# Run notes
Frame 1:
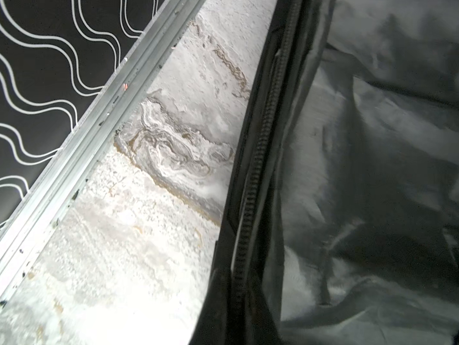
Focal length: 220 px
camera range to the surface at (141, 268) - 0.190 m.
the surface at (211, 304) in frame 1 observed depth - 0.073 m.
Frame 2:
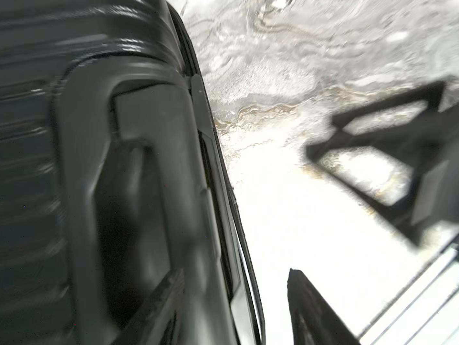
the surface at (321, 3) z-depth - 0.306 m.
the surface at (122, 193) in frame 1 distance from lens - 0.199 m.
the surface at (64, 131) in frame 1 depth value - 0.236 m.
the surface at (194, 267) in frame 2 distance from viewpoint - 0.123 m.
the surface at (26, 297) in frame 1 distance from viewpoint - 0.185 m.
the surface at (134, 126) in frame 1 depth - 0.209 m.
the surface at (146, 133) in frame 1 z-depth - 0.208 m.
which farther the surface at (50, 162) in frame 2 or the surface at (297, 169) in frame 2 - The surface at (297, 169) in frame 2.
